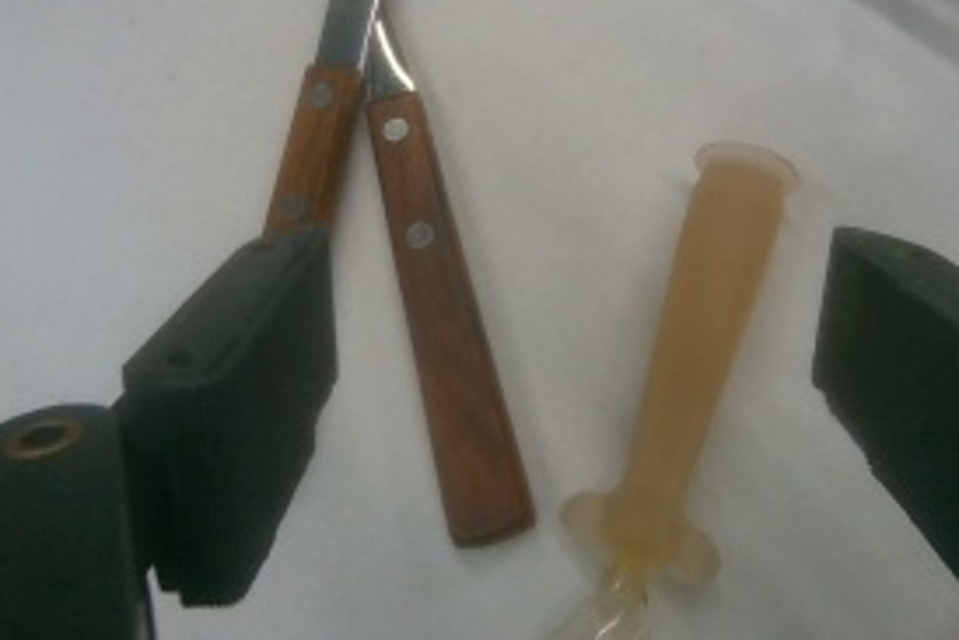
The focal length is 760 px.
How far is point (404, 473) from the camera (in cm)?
15.3
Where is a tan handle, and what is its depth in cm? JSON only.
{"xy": [474, 442], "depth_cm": 14.3}
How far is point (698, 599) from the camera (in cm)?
13.7
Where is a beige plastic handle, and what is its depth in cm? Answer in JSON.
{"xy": [635, 519], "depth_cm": 13.5}
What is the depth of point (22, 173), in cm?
19.6
